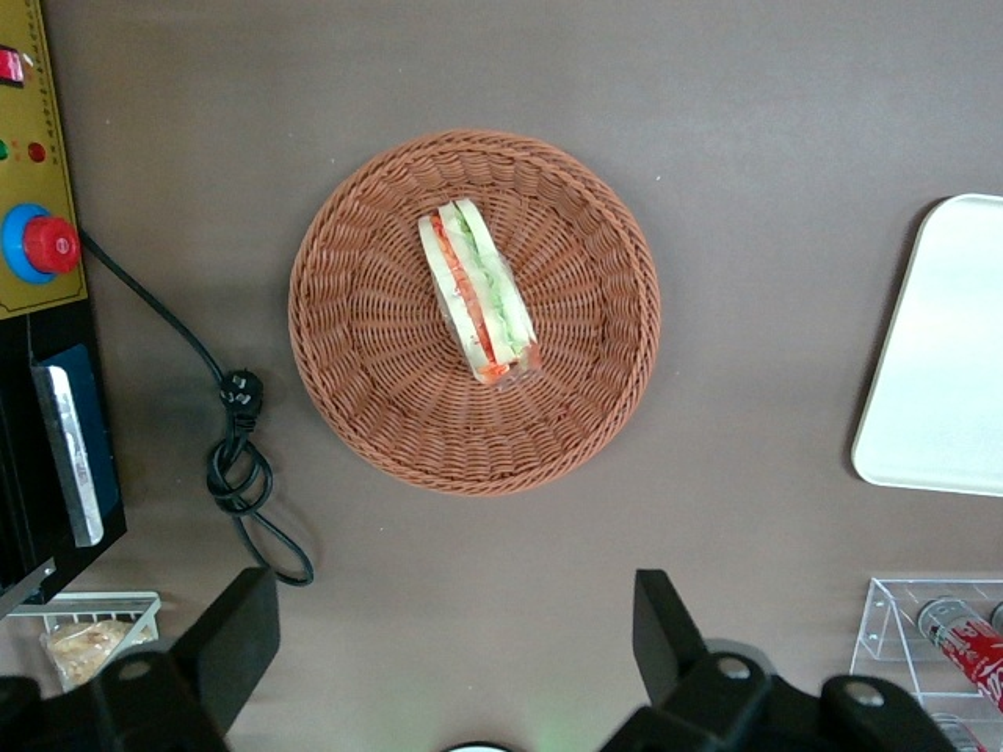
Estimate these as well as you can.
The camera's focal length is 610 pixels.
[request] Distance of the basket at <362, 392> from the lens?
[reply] around 53 centimeters
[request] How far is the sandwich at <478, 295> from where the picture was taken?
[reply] around 43 centimeters
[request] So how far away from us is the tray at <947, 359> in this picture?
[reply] around 54 centimeters
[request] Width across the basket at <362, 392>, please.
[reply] around 29 centimeters
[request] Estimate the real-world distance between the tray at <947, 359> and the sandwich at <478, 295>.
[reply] around 43 centimeters
